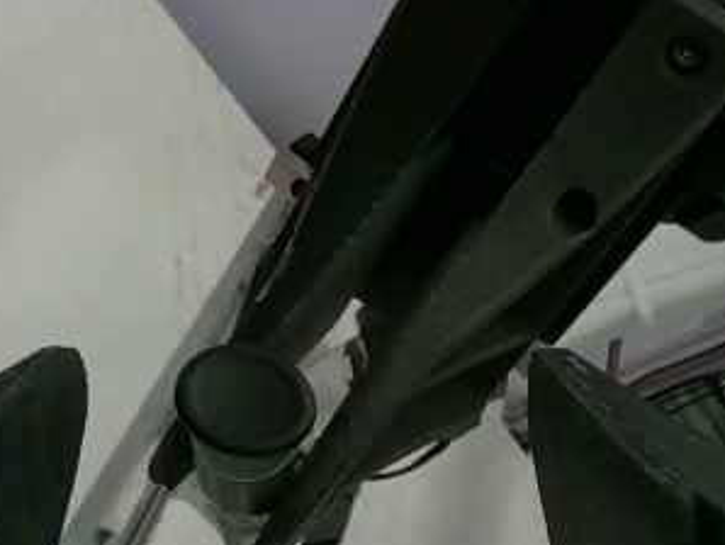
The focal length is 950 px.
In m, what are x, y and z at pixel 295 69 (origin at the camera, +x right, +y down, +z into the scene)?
(-0.055, -0.167, 0.778)

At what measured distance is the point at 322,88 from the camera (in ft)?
2.565

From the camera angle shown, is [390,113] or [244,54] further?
[244,54]

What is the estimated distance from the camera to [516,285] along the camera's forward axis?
0.167 m

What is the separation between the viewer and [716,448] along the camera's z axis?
10.1 centimetres

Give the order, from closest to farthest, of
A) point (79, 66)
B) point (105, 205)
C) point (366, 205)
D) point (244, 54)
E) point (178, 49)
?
1. point (366, 205)
2. point (105, 205)
3. point (79, 66)
4. point (178, 49)
5. point (244, 54)

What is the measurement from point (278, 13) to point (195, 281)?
0.849ft

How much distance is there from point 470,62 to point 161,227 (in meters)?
0.466

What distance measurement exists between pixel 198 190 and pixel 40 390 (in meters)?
0.546

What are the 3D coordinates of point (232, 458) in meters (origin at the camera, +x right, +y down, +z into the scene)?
(-0.021, 0.029, 0.150)

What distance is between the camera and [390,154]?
16.9cm

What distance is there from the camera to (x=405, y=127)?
17.0 centimetres

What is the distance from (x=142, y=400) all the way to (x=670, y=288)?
0.956ft

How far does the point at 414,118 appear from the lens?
170 mm

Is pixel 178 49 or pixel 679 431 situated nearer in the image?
pixel 679 431

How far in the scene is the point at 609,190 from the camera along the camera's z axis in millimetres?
166

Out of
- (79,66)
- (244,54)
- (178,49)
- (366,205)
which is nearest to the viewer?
(366,205)

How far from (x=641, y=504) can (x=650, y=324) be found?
1.399ft

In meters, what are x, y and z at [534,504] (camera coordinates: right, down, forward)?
(0.156, 0.212, 0.873)

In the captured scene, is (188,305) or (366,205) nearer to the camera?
(366,205)

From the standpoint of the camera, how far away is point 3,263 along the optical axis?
48.6 cm

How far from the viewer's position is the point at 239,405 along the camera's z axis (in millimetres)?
153

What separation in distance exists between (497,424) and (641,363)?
0.512ft
